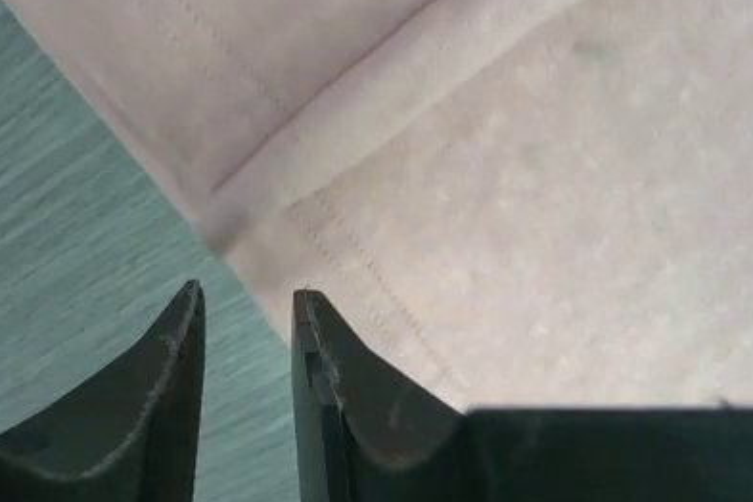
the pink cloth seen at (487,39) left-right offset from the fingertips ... 5 cm to the right
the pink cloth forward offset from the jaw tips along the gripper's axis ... 4 cm
